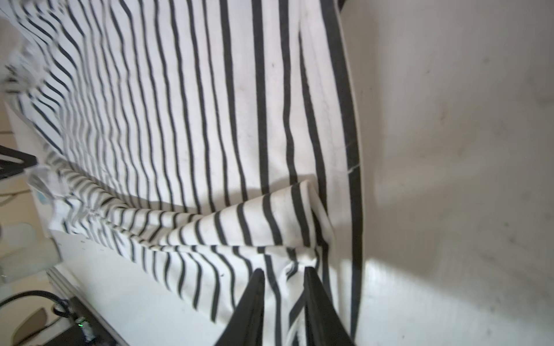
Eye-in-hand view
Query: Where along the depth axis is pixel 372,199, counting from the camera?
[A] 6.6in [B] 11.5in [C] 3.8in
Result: [C]
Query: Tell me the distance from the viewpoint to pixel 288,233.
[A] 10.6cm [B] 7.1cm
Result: [A]
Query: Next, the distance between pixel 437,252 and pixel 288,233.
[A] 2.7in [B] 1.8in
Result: [A]
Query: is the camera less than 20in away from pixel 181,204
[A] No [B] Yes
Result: [B]
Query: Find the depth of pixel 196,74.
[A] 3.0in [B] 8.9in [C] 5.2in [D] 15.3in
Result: [C]
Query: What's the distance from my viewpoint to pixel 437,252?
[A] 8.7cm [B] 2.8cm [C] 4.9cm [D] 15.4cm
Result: [A]
